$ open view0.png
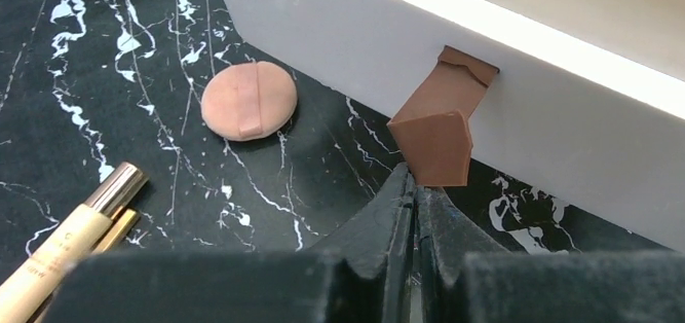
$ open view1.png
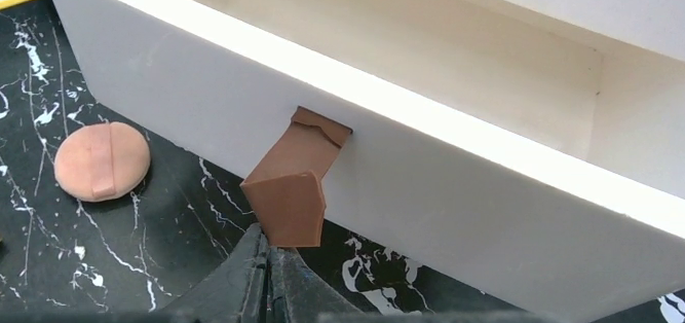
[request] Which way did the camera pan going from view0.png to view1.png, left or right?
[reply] right
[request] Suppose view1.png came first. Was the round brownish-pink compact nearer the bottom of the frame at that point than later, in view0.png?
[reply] yes
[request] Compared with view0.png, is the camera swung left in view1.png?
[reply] no
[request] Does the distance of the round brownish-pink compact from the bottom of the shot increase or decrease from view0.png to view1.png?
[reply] decrease
